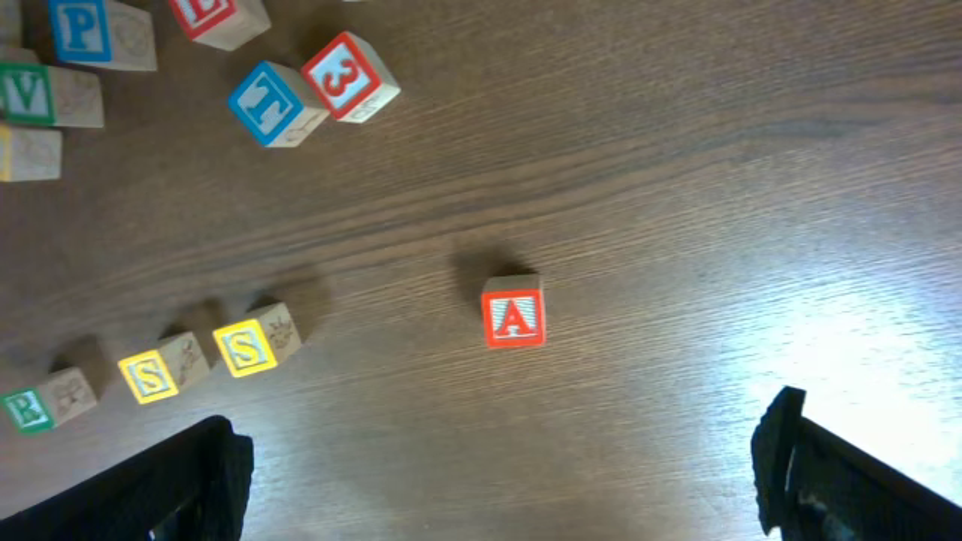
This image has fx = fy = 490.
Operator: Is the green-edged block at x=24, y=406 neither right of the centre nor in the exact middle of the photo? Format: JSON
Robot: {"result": "yes"}
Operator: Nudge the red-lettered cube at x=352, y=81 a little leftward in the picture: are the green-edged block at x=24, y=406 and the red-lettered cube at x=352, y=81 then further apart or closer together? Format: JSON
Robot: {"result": "closer together"}
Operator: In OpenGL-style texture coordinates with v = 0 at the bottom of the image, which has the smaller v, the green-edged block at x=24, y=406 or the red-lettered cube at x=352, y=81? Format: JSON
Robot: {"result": "the green-edged block"}
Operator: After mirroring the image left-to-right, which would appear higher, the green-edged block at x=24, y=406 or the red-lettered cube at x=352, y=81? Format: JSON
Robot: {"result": "the red-lettered cube"}
